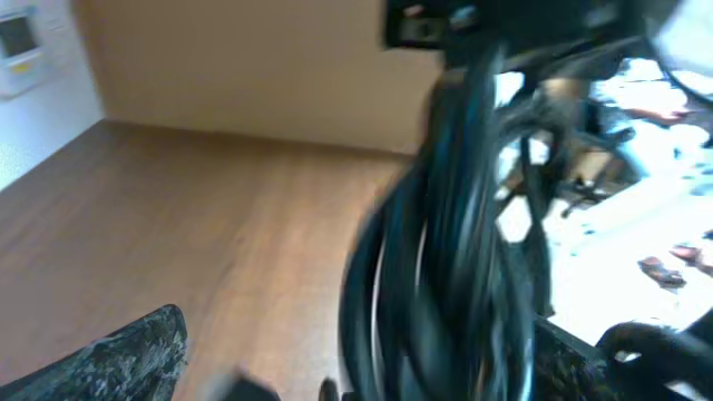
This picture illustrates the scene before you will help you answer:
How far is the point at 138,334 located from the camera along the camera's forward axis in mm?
75

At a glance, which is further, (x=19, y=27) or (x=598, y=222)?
(x=19, y=27)

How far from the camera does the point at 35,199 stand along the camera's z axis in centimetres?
60.4

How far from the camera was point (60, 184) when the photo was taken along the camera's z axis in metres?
0.648

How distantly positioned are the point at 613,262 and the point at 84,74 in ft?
3.316

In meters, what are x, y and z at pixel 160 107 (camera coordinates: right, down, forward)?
(-0.467, -0.223, 0.855)

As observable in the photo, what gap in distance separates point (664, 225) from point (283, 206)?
550mm

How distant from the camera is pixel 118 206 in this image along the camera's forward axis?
0.620 metres

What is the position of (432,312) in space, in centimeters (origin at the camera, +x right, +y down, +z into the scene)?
(1.8, 2.7, 8.7)

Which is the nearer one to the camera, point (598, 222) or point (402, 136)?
point (598, 222)

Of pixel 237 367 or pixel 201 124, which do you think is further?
pixel 201 124

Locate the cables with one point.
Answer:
(447,256)

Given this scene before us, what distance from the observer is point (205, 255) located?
557mm

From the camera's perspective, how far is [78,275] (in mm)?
496

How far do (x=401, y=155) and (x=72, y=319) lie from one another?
0.713 meters

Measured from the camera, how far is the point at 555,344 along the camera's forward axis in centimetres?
7.9

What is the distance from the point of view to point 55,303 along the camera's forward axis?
1.500ft

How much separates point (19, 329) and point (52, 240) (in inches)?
6.31
